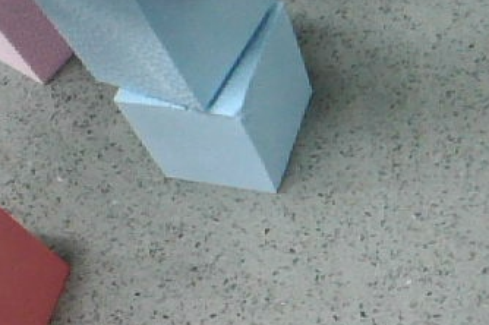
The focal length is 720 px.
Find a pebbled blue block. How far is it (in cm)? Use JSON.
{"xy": [234, 144], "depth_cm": 30.4}
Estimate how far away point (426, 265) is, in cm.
30.0
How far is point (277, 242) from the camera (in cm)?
32.3
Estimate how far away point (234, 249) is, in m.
0.33
